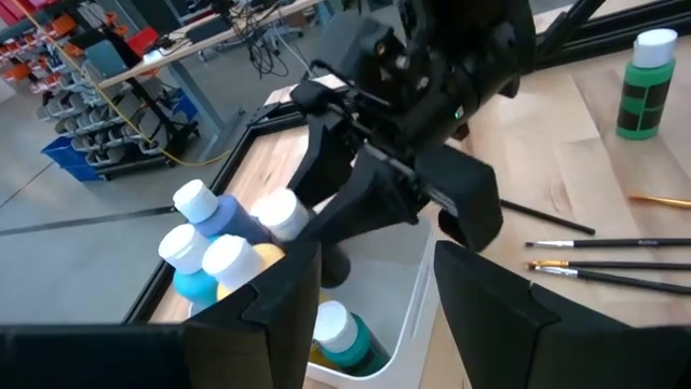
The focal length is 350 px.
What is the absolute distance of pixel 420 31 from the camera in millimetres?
220

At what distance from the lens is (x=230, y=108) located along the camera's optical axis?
319.5 cm

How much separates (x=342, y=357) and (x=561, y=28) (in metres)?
0.481

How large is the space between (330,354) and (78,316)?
231.9 centimetres

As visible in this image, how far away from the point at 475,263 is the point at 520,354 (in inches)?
1.01

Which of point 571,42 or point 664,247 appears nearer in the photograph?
point 664,247

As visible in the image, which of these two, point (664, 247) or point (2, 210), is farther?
point (2, 210)

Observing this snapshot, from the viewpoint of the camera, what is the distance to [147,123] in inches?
103.89

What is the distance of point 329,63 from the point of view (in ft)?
0.614

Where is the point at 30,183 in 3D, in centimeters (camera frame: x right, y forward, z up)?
(-351.4, 382.7, 16.0)

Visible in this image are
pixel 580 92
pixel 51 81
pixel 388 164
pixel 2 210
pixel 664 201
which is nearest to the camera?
pixel 388 164

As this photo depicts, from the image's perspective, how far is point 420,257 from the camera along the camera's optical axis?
0.322 m

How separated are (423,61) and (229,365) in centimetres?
19.9

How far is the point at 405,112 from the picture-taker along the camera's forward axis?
21.0 cm

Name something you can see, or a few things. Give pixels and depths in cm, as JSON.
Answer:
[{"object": "standing bottle", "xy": [646, 72], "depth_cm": 30.5}]

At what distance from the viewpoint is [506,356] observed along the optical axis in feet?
0.221

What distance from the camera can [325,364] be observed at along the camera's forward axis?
0.236m

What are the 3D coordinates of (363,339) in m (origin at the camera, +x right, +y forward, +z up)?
(0.010, 0.227, -0.092)
